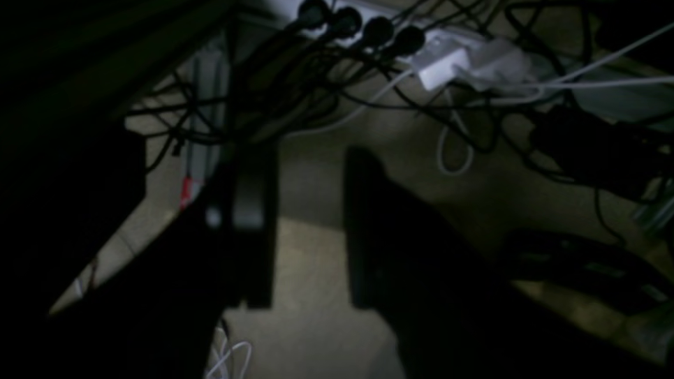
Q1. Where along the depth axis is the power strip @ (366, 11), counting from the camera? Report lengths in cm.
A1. The depth is 51.1 centimetres.

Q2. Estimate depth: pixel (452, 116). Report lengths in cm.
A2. Roughly 61.3 centimetres.

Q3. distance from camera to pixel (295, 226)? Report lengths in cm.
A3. Roughly 67.0 centimetres from the viewpoint.

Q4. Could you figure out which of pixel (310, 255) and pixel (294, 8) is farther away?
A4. Looks like pixel (310, 255).

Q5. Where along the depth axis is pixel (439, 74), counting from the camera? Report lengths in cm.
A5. The camera is 51.9 centimetres from pixel (439, 74).

